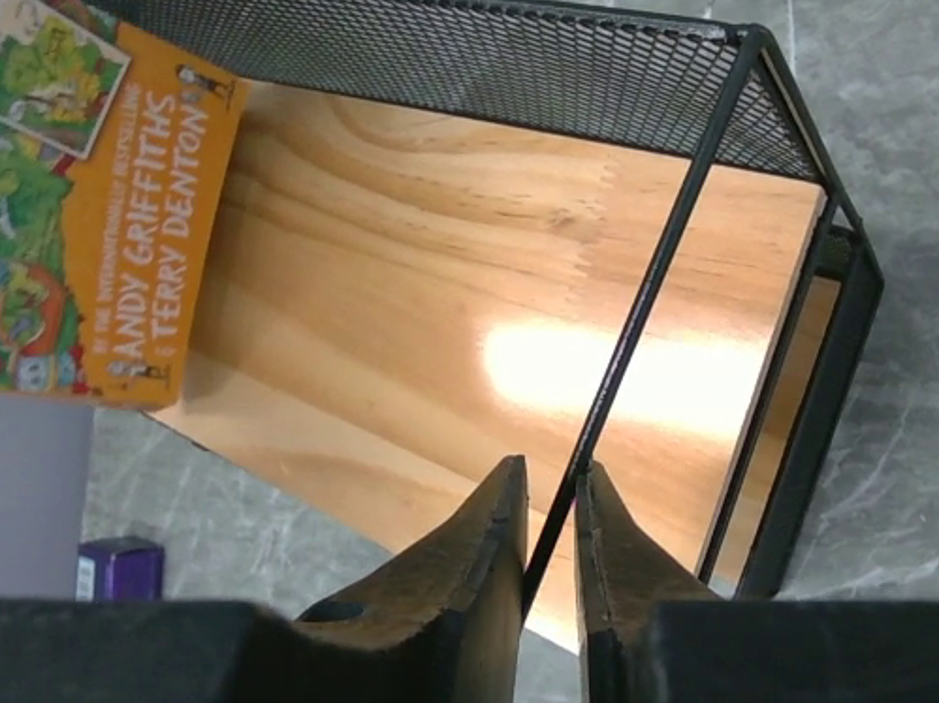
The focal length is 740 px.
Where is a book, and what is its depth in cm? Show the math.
Location: (96, 128)
Endpoints: (104, 12), (104, 403)
Size in the image = 403 - 12 = 391 px
True size ≈ 13.6 cm
Distance = focal length × true size / size in the image = 740 × 13.6 / 391 = 25.7 cm
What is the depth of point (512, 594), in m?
0.117
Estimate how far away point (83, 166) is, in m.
0.252
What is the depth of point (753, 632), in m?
0.033
